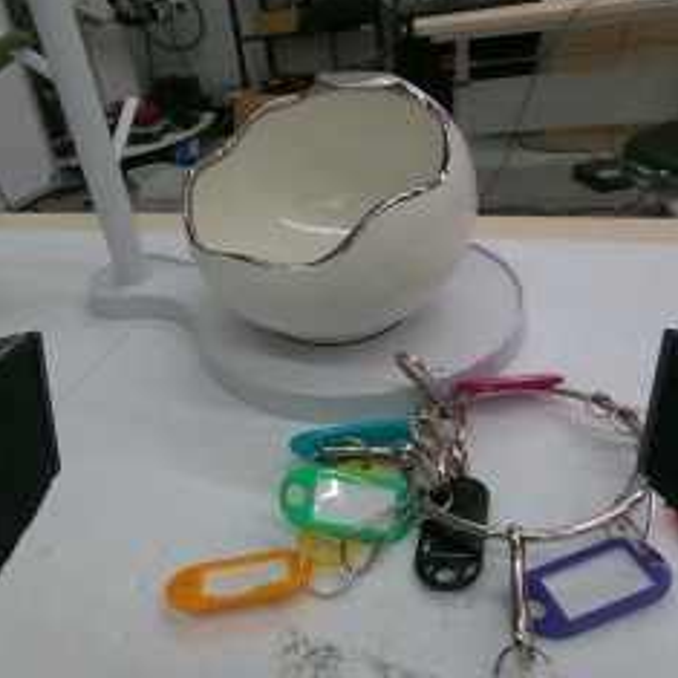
1. Find the true width of the white eggshell-shaped bowl at (327, 206). Tell me briefly.
Just about 0.124 meters.
